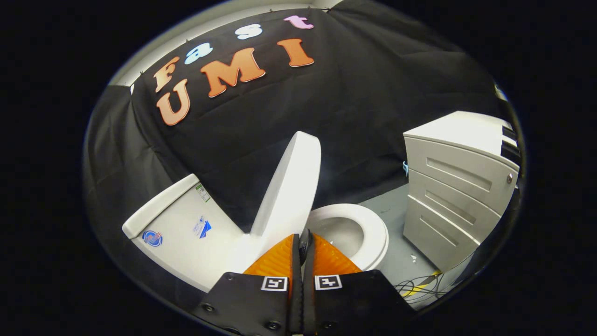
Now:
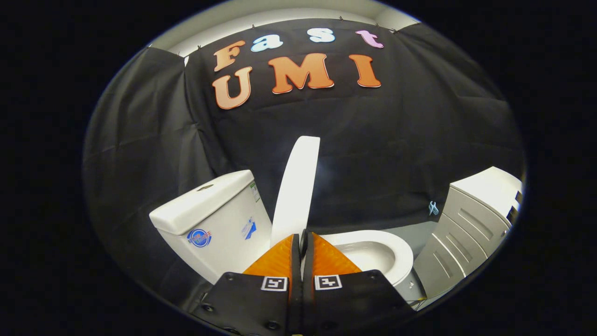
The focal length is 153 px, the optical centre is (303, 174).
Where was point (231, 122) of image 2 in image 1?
[181, 135]
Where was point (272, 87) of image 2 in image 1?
[207, 91]
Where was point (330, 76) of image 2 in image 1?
[261, 66]
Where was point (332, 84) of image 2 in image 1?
[263, 72]
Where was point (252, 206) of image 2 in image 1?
[201, 206]
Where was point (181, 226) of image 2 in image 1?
[135, 229]
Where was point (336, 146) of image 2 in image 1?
[284, 129]
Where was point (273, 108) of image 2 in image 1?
[213, 111]
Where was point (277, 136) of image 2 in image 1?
[223, 136]
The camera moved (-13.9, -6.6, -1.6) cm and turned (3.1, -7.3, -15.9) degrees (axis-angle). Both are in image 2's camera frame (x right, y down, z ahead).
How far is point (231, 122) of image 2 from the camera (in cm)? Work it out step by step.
Match in image 1: (181, 135)
Lens distortion: too large to triangulate
Depth ≈ 93.3 cm
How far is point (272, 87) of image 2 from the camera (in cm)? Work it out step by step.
Match in image 1: (207, 91)
Lens distortion: too large to triangulate
Depth ≈ 82.3 cm
